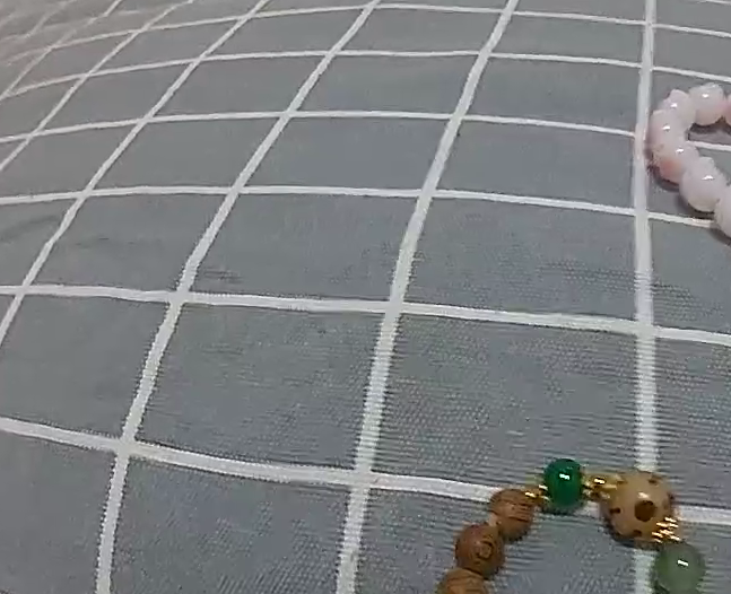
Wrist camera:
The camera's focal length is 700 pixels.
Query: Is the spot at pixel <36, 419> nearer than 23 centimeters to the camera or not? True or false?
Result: true
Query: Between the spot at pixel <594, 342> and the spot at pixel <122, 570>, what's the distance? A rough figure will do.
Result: 10 centimeters
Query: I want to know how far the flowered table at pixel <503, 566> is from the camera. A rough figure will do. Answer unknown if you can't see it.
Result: unknown
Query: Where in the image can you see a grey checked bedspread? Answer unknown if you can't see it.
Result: <525, 46>
